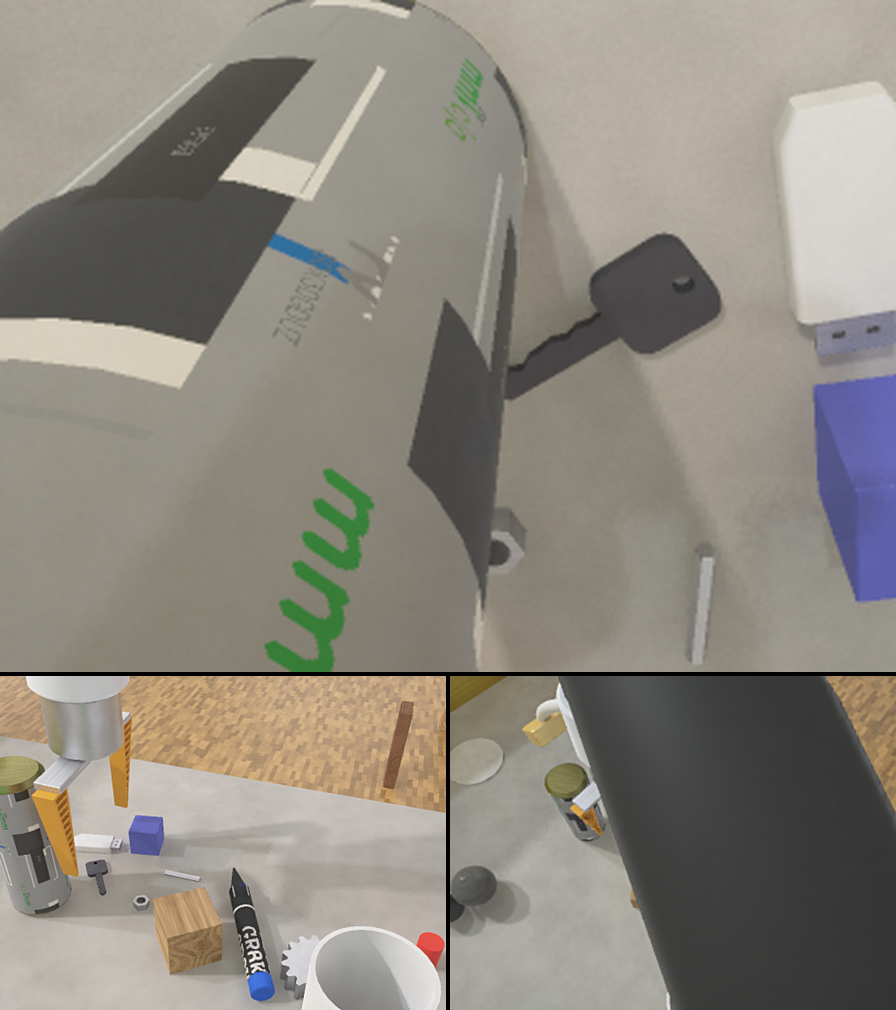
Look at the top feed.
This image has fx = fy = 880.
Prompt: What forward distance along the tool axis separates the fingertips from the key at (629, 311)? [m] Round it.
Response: 0.04

